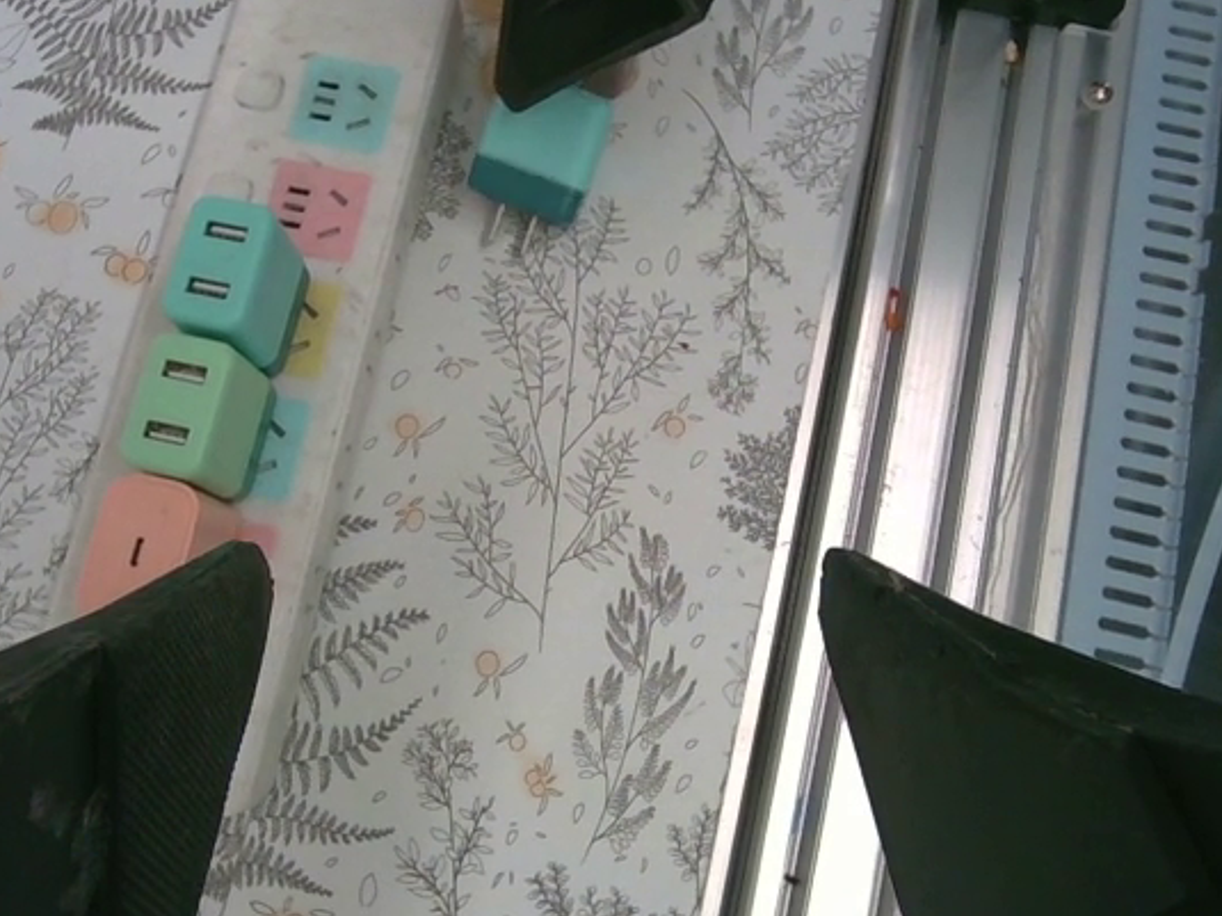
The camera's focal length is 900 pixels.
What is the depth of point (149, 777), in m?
0.106
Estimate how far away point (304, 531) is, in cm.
28.8
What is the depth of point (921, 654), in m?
0.107
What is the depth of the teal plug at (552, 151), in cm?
31.8
